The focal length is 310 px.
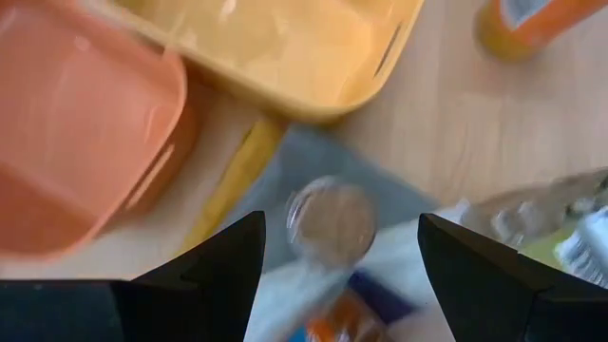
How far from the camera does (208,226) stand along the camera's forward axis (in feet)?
0.543

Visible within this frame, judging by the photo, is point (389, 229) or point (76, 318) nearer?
point (76, 318)

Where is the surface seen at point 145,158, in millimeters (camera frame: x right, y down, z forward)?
(-92, -9, 175)

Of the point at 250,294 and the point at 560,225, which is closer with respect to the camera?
the point at 250,294

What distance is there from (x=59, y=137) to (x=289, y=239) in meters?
0.142

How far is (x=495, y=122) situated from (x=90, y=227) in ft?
0.820

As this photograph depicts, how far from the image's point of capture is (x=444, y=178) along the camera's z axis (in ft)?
0.639

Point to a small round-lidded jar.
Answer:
[332,220]

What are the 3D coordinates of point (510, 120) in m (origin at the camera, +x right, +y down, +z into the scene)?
(0.137, -0.036, 0.204)

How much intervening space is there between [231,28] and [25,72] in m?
0.120

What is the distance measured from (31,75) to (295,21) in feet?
0.517

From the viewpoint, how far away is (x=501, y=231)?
15.0 centimetres

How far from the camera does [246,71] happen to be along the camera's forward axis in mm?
188

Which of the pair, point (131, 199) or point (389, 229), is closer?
point (131, 199)

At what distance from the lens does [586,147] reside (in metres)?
0.207

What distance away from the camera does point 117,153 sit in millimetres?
174

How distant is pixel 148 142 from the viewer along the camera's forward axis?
0.176 metres

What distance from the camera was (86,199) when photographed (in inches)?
6.62
